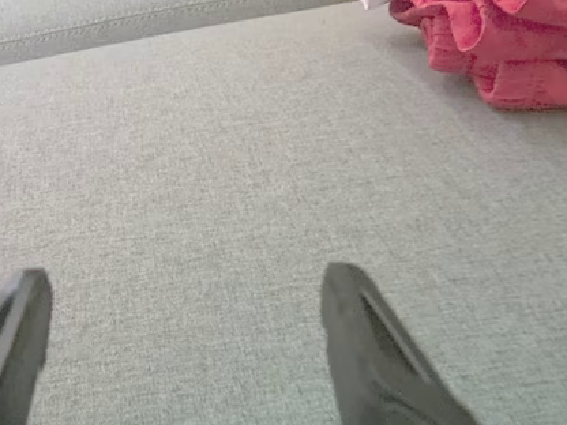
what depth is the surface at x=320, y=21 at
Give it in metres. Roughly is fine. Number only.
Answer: 0.44
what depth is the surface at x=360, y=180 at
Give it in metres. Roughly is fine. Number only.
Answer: 0.27
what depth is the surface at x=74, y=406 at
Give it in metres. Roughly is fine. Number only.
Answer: 0.19
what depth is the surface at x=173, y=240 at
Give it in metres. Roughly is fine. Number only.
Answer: 0.25
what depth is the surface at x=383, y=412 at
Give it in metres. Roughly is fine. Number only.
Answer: 0.08
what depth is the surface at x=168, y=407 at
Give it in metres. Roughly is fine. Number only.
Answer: 0.19
